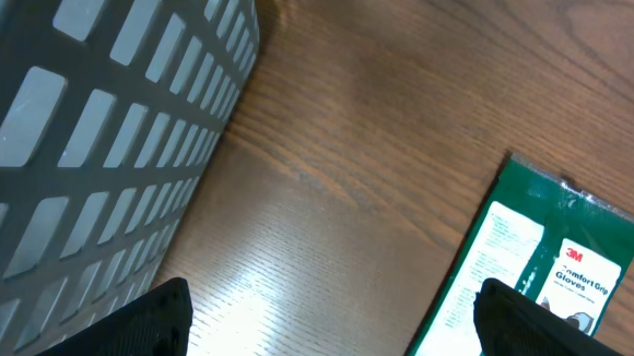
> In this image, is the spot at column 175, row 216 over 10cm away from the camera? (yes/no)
Yes.
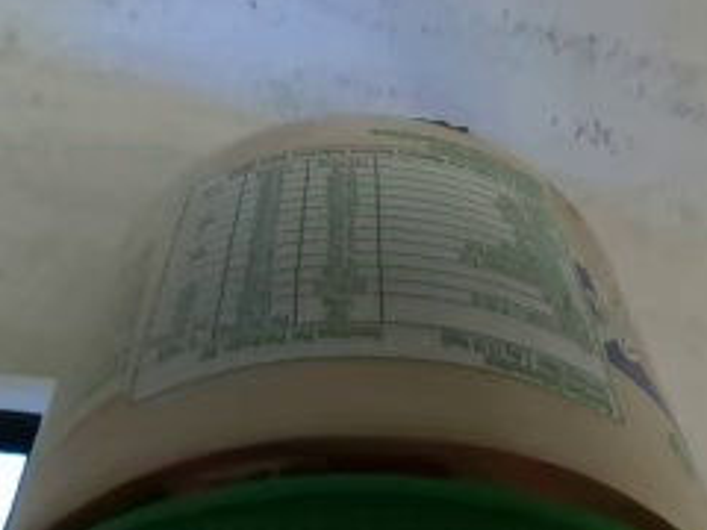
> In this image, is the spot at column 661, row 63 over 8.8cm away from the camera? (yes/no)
Yes.
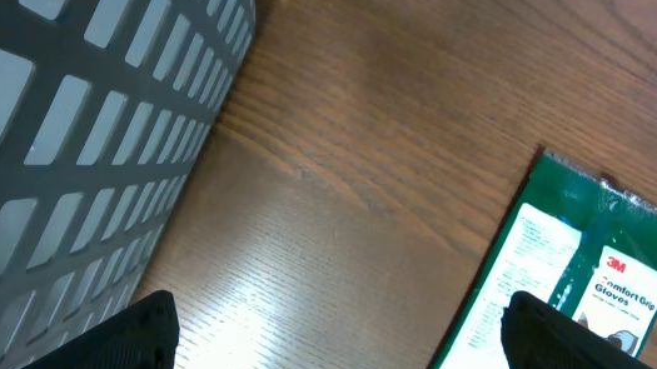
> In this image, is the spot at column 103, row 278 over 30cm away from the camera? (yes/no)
No.
